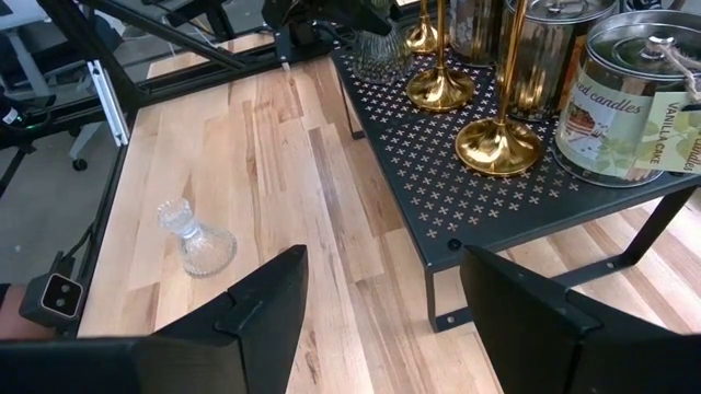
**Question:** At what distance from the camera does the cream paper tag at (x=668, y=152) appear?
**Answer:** 0.206 metres

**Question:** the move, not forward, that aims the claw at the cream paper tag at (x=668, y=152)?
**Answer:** 0.172 metres right, then 0.009 metres up

